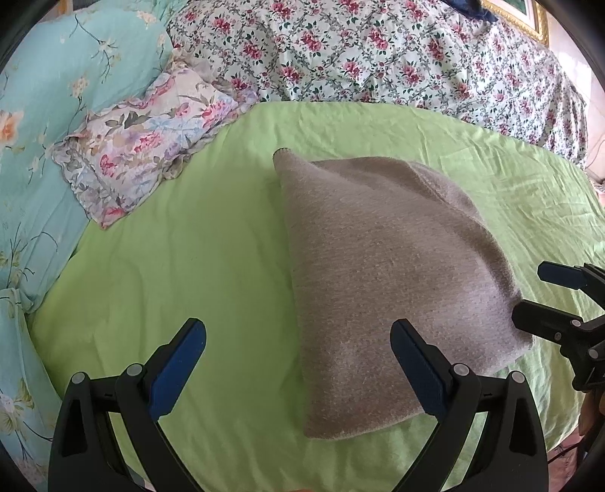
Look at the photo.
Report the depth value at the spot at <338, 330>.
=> 6.3 inches or so.
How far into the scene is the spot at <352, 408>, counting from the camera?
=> Approximately 5.5 inches.
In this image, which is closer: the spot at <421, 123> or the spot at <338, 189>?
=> Looks like the spot at <338, 189>.
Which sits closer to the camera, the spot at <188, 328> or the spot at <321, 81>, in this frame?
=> Looks like the spot at <188, 328>.
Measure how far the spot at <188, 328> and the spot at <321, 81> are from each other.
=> ~22.9 inches
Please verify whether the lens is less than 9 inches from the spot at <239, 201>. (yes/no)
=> No.
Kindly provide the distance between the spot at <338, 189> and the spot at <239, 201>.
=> I'd say 6.3 inches.
